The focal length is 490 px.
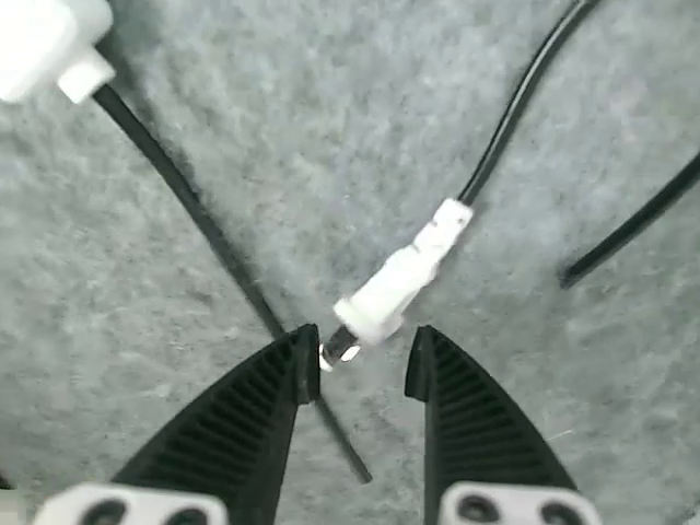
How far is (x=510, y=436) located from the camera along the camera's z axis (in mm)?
91

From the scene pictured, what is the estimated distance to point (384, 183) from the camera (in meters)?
0.126

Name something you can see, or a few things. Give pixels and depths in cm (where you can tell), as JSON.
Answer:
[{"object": "black cable", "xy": [196, 207]}, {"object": "white two-prong plug", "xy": [400, 286], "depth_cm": 13.3}]

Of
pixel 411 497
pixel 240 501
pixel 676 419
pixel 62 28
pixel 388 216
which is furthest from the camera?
pixel 411 497

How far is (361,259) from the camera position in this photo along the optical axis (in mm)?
136

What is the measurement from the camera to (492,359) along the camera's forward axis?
0.147 metres

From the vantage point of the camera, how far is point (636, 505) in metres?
0.171

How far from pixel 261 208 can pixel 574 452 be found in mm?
126

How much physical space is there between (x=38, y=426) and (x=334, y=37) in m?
0.171

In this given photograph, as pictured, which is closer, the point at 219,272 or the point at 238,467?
the point at 238,467

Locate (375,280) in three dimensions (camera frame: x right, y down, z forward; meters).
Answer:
(0.005, 0.005, 0.136)

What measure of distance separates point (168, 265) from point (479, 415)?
0.096 m

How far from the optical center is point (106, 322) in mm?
155

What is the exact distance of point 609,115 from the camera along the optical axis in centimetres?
11.2

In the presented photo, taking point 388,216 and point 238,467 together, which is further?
point 388,216

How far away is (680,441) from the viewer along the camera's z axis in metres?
0.155

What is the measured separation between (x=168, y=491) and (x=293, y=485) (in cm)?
11.4

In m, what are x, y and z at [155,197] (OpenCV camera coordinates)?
(-0.055, -0.018, 0.134)
